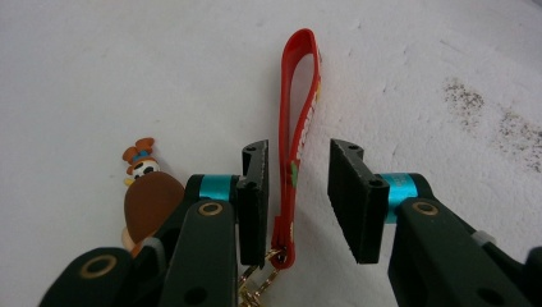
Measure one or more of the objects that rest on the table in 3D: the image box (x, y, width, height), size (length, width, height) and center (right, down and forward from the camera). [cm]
- red strap keychain: [271, 29, 50, 240], [10.8, 1.9, 2.1], [1.2, -0.8, 12.3] cm

